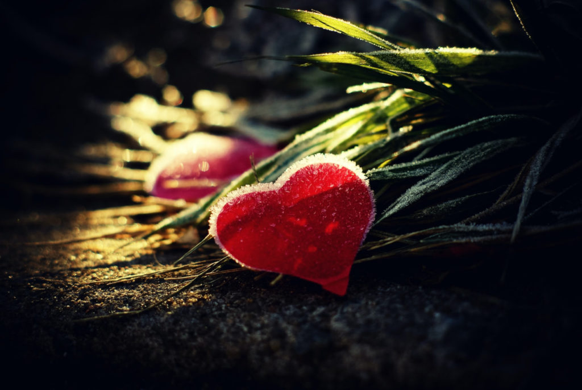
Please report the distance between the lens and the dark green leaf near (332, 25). roughly 9.4 cm
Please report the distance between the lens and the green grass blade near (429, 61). roughly 9.3 cm
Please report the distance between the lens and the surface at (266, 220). roughly 8.8 cm
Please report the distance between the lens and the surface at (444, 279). roughly 8.3 cm
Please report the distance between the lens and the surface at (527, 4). roughly 9.1 cm
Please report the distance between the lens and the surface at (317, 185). roughly 8.8 cm
